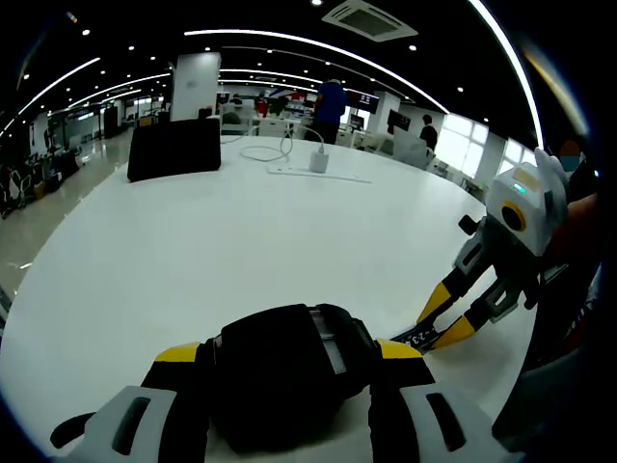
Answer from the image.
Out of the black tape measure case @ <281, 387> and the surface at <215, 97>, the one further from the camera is the surface at <215, 97>.
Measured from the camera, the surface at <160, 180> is 34.1 centimeters away.
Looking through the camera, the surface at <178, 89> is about 321.4 centimeters away.
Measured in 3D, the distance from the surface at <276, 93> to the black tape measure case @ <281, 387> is 654.4 centimeters.
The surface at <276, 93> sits 479.9 centimeters from the camera.
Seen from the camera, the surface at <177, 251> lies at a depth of 20.1 centimeters.
